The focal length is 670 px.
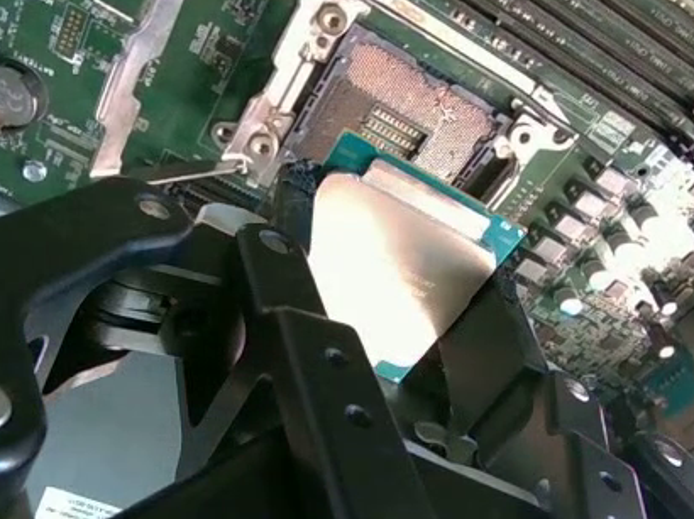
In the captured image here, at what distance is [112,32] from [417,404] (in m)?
0.182

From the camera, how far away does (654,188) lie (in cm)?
22.9

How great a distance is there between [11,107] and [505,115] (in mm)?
158

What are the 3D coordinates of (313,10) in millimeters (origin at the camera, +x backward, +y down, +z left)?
(-195, -71, 9)

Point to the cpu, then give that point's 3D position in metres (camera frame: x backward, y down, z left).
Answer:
[410, 267], at (-0.148, 0.002, -0.014)

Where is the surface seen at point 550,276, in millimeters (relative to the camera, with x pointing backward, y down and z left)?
(-249, 6, -76)

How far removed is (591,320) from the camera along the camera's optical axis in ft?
0.856

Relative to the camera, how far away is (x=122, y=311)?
0.102m

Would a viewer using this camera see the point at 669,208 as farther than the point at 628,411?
No

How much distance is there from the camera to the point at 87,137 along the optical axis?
0.742 ft

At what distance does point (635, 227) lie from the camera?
23.7 centimetres

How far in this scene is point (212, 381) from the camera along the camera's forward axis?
0.106 meters

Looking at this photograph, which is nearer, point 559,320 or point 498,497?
point 498,497

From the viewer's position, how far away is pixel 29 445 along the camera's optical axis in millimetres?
61

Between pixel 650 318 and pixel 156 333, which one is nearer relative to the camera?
pixel 156 333

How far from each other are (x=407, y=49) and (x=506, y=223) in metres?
0.084

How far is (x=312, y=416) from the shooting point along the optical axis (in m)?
0.075

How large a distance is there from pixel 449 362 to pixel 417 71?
9.8 cm
